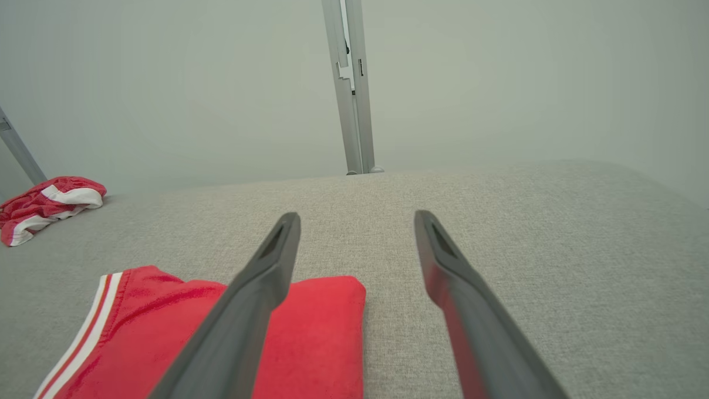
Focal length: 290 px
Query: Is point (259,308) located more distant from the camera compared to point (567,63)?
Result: No.
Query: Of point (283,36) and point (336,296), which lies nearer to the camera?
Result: Point (336,296).
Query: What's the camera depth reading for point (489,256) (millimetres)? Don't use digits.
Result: Two hundred sixty-four millimetres.
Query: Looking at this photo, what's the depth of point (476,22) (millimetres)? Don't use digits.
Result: Five hundred seventy-nine millimetres.
